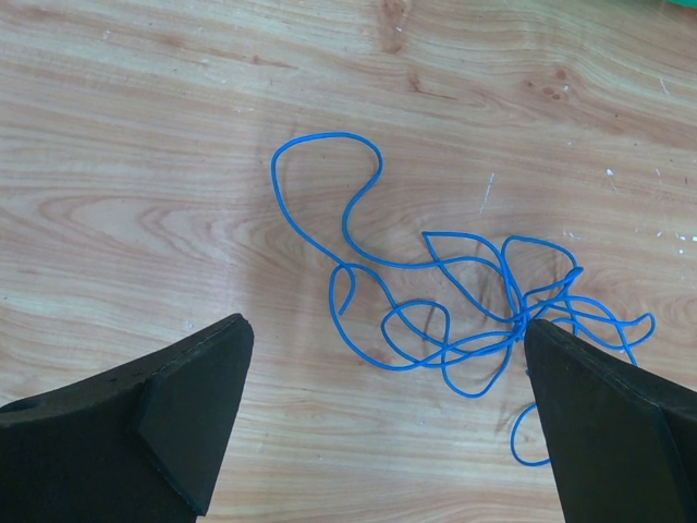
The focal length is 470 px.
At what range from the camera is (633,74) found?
0.238 m

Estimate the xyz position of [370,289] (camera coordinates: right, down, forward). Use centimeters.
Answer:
(1.2, 1.4, 24.2)

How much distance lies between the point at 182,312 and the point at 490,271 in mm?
158

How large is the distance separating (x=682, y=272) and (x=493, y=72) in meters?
0.158

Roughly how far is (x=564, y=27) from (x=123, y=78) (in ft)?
0.712

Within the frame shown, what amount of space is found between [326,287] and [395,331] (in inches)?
1.71

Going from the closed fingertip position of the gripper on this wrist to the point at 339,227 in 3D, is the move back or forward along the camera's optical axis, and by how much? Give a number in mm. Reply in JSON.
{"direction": "forward", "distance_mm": 89}

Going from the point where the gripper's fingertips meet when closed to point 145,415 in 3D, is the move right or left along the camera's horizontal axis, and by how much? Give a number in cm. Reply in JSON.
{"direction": "left", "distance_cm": 5.0}

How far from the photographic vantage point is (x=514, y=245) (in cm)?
24.5

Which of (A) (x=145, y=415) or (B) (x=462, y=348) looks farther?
(B) (x=462, y=348)

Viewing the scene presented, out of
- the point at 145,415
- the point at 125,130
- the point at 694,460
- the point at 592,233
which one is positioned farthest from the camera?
the point at 592,233

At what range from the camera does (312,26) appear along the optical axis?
225 mm

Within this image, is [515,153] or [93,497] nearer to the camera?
[93,497]

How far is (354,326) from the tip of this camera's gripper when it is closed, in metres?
0.097

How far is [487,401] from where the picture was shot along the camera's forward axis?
0.254 meters

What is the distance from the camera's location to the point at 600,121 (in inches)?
9.45

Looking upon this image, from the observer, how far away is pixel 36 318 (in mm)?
233

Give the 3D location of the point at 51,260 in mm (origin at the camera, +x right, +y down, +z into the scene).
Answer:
(-137, 0, 230)

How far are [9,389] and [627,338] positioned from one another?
1.056 ft

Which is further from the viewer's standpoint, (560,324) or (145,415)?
(560,324)

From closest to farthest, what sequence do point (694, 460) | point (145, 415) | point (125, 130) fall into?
point (694, 460), point (145, 415), point (125, 130)

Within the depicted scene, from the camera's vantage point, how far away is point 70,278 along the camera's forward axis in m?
0.232

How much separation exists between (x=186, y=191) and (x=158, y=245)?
29 millimetres

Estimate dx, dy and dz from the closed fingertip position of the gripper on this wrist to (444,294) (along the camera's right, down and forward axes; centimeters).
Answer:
(3.8, -0.2, 9.7)

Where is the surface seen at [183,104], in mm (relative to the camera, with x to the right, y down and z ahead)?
(-76, -73, 226)

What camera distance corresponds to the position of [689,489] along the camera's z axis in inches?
2.49

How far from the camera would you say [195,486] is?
0.111 m
